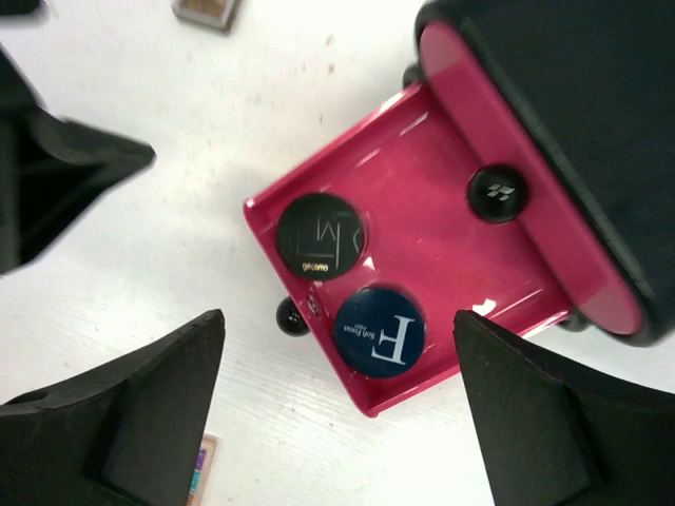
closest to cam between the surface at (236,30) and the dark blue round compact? The nearer one is the dark blue round compact.
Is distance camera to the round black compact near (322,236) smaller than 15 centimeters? No
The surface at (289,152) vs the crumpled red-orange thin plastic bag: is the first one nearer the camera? I'd need a view that shows the crumpled red-orange thin plastic bag, and this one doesn't.
